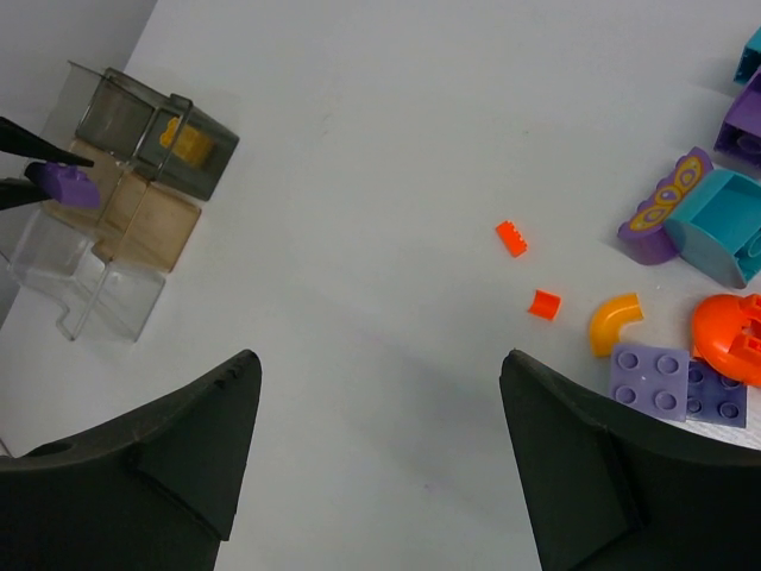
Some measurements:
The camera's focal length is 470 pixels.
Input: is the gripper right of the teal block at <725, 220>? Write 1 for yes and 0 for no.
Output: 0
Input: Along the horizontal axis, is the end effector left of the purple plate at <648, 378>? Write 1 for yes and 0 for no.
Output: 1
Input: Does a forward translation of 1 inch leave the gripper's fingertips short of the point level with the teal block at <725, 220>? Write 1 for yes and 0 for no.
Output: 1
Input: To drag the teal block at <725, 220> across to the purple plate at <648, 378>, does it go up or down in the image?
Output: Down
